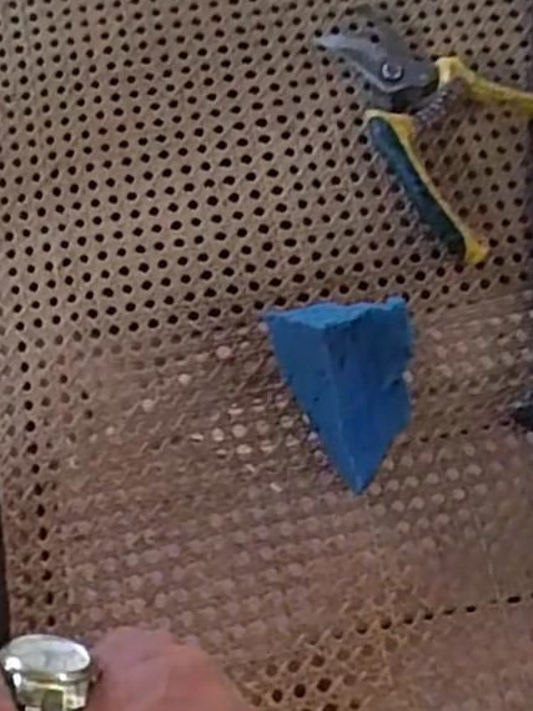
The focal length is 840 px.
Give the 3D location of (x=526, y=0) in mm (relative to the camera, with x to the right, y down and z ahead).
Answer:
(180, -247, 595)

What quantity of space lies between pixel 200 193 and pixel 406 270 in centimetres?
14.1

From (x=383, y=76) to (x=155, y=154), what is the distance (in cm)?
15.9

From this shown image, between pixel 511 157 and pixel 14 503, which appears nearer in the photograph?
pixel 14 503

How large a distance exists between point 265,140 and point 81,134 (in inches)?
4.83

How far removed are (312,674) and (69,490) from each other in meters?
0.171

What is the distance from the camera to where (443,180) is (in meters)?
0.548

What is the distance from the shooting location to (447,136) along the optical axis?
0.558 metres

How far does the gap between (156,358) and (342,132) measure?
19.4cm

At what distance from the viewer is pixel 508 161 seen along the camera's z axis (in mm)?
554

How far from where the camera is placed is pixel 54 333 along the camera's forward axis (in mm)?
517

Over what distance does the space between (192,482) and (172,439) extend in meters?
0.028

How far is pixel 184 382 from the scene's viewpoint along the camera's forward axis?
505 mm

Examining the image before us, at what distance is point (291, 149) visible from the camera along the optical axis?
55.3 cm

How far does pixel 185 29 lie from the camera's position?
1.960 ft

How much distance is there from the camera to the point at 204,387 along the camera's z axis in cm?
50.4

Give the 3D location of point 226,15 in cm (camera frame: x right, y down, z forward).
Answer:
(-2.9, -24.2, 60.5)

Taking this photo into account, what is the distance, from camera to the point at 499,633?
1.519 ft

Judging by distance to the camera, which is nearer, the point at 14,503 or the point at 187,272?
the point at 14,503

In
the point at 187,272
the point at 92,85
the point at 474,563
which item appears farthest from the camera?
the point at 92,85

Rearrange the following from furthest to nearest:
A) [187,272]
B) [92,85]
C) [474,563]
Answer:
[92,85]
[187,272]
[474,563]

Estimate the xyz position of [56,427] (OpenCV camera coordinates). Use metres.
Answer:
(-0.124, 0.042, 0.493)
